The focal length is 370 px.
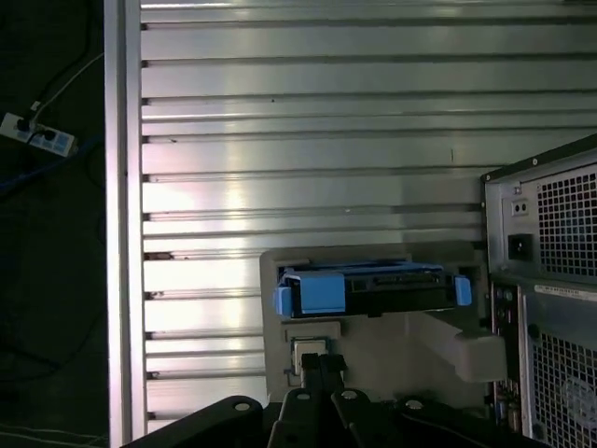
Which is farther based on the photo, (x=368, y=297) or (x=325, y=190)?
(x=325, y=190)

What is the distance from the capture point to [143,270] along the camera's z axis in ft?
1.23

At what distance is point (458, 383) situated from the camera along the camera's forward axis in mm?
367

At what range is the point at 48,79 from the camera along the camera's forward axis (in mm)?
1212

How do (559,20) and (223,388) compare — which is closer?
(223,388)

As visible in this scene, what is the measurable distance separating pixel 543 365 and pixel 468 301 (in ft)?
0.47

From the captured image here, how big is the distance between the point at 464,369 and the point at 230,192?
0.855ft

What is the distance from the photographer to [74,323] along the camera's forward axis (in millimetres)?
1173

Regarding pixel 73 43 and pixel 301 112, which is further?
pixel 73 43

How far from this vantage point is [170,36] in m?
0.39

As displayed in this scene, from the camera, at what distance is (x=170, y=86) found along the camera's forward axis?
38.5 centimetres

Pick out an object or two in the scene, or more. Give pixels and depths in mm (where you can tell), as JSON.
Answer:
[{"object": "disk", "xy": [373, 292], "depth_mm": 223}, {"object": "grey holder", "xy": [410, 351], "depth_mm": 369}, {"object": "small square chip", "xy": [303, 347]}, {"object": "computer case", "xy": [549, 280], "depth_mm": 300}]

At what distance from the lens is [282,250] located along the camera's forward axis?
37.4 centimetres

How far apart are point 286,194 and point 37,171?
45.98 inches

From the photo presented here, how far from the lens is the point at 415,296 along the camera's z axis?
22.3 cm

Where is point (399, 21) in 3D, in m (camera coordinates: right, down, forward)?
(0.111, -0.222, 0.394)

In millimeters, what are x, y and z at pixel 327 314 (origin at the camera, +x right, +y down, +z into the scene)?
(19, 51, 220)

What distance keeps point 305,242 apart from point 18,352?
1.25 metres
